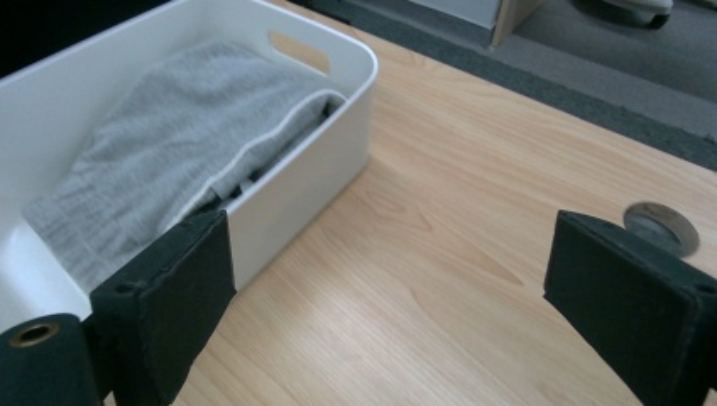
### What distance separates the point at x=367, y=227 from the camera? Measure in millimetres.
That's 280 millimetres.

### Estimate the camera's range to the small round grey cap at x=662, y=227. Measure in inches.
Its depth is about 10.8 inches.

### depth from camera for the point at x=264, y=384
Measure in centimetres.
It's roughly 21.9 centimetres from the lens.

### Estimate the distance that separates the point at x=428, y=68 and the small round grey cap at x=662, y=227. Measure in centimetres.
25.4 centimetres or so.

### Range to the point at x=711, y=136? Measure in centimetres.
Somewhere near 112.1 centimetres.

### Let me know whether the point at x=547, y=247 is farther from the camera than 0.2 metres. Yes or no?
Yes

